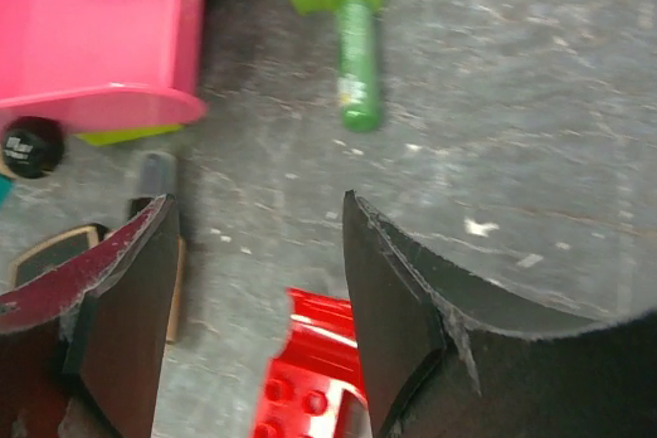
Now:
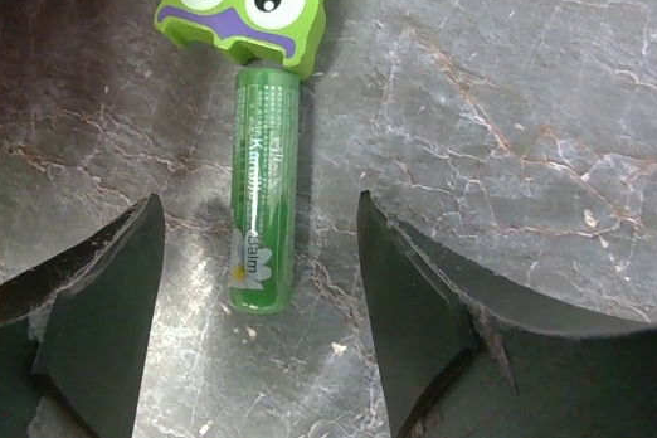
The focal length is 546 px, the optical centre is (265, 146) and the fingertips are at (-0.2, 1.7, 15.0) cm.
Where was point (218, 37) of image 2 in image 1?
out of view
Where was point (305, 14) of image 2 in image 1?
out of view
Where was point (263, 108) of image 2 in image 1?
[352, 15]
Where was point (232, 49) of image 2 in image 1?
out of view
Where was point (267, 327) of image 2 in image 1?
[367, 146]
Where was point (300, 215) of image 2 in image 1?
[381, 81]
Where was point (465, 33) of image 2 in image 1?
out of view
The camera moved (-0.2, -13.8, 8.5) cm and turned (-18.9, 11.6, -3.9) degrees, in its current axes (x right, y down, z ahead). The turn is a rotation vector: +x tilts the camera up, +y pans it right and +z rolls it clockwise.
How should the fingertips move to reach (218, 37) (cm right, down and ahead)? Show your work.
Same point in image 1: out of view, so can't triangulate
Depth ≈ 15.9 cm
Right of the camera = (x − centre x) × depth / focal length = (218 − 265) × 15.9 / 546 = -1.4 cm
Down from the camera = (y − centre y) × depth / focal length = (37 − 146) × 15.9 / 546 = -3.2 cm
From the fingertips = (right, down, depth) − fingertips = (-1.4, -3.2, 15.9) − (-0.2, 1.7, 15.0) = (-1.2, -4.9, 0.9) cm
Between the fingers? no
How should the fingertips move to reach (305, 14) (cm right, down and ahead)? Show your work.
Same point in image 1: out of view, so can't triangulate
Depth ≈ 15.4 cm
Right of the camera = (x − centre x) × depth / focal length = (305 − 265) × 15.4 / 546 = 1.1 cm
Down from the camera = (y − centre y) × depth / focal length = (14 − 146) × 15.4 / 546 = -3.7 cm
From the fingertips = (right, down, depth) − fingertips = (1.1, -3.7, 15.4) − (-0.2, 1.7, 15.0) = (1.3, -5.4, 0.4) cm
Between the fingers? no
